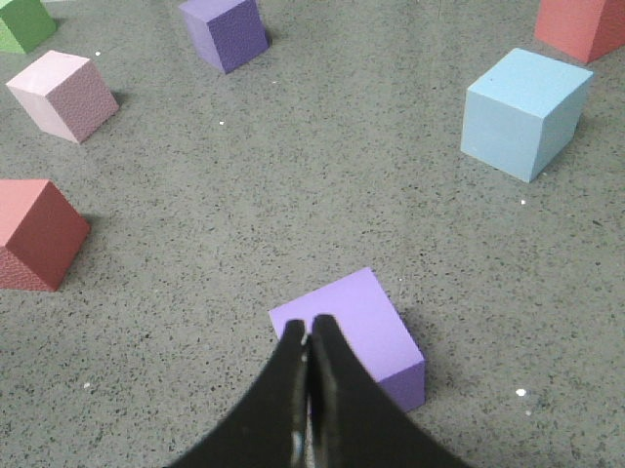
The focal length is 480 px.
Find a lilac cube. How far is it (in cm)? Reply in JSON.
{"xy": [227, 29], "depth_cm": 49.1}
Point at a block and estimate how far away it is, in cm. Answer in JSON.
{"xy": [523, 106], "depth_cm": 32.3}
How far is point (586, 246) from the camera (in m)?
0.317
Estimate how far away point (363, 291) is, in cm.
25.6
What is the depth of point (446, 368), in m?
0.284
